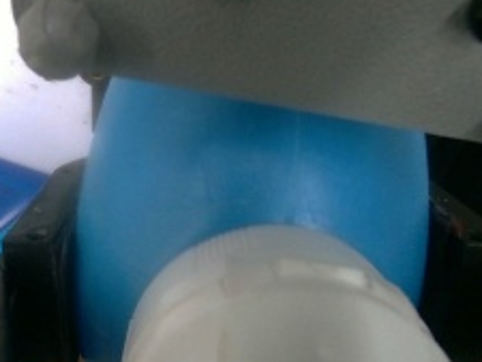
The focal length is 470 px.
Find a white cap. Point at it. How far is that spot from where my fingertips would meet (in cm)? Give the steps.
Where the fingertips would meet: pixel (224, 189), depth ≈ 11.4 cm
White cap: pixel (277, 330), depth ≈ 4.9 cm
Ahead = object depth - fingertip depth = 4.9 - 11.4 = -6.5 cm
Right of the fingertips ≈ 0.0 cm
Down from the fingertips ≈ 1.1 cm
Straight-line distance = √(ahead² + right² + down²) = √((-6.5)² + 0.0² + 1.1²) = 6.6 cm
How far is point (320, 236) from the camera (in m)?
0.06
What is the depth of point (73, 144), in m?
0.37
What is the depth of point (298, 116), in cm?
6.9
